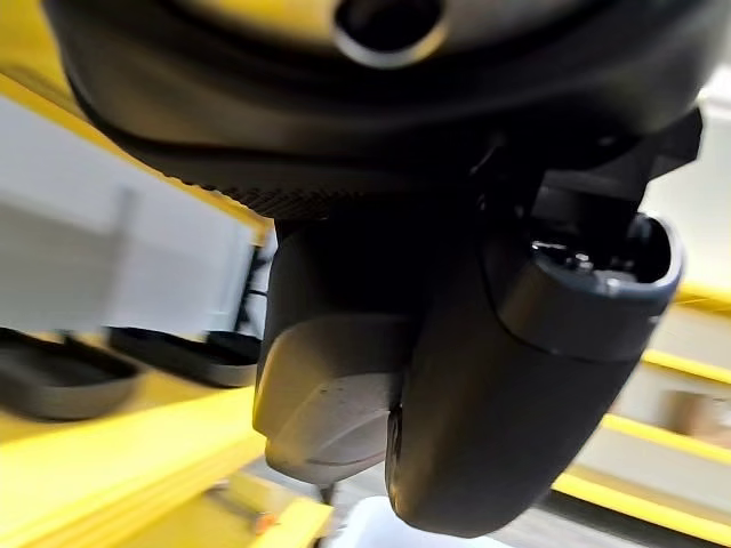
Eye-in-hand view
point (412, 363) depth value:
84 mm
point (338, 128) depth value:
57 mm
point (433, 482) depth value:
83 mm
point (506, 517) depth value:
90 mm
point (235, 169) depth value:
64 mm
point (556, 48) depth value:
47 mm
